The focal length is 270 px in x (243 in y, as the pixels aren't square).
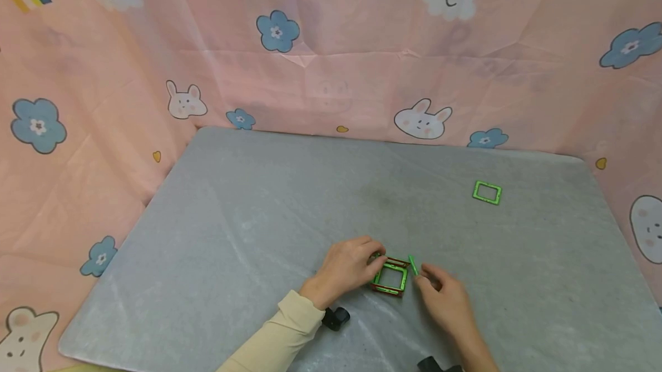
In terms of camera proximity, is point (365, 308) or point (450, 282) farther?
point (365, 308)

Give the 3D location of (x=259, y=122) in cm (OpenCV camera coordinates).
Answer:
(-19.1, -18.8, 71.3)

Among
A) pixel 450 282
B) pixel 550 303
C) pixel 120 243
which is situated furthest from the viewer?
pixel 120 243

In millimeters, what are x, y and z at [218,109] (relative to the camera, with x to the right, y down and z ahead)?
(-298, -225, 707)

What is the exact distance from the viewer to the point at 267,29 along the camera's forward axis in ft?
1.714

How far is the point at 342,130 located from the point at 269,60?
24.2 cm

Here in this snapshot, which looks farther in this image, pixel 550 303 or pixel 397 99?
pixel 397 99

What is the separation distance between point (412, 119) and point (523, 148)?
0.291 meters

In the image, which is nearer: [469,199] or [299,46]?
[299,46]

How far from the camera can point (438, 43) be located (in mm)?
495

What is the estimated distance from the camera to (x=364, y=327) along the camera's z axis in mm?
459

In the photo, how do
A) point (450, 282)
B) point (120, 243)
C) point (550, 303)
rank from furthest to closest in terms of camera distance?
point (120, 243), point (550, 303), point (450, 282)

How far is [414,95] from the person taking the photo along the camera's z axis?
1.917 ft

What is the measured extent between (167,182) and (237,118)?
25.1 cm

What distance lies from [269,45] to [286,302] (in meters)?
0.534

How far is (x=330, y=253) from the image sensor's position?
17.76 inches

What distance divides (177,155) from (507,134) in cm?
82.2

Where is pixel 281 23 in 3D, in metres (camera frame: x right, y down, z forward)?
(-0.094, -0.346, 0.509)

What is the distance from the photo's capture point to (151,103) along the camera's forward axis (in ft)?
1.970

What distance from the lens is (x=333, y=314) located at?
0.422 meters

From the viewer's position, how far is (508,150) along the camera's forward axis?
2.192 ft

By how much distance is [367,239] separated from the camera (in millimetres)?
460

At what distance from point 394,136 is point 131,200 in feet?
2.035
